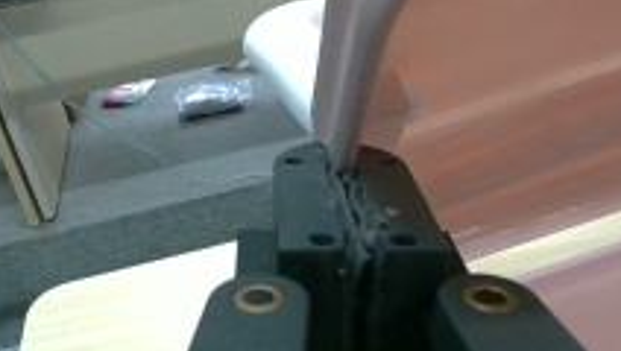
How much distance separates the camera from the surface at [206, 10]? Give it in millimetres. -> roughly 1459 millimetres
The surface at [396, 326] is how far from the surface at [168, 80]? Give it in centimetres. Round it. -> roughly 235 centimetres
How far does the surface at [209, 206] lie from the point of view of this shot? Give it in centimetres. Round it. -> roughly 161 centimetres
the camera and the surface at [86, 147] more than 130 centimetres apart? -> yep
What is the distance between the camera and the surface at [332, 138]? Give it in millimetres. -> roughly 114 millimetres
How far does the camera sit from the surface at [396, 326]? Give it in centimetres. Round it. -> roughly 8 centimetres
